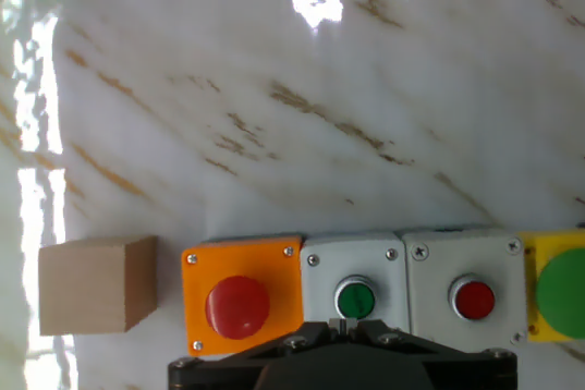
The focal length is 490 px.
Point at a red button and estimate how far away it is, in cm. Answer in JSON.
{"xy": [238, 304], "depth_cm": 31.5}
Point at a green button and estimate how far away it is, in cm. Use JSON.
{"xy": [582, 292], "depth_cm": 32.2}
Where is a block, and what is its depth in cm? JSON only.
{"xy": [98, 282], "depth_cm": 33.8}
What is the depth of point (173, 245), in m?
0.395
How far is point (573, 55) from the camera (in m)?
0.402
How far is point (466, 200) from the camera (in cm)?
40.3
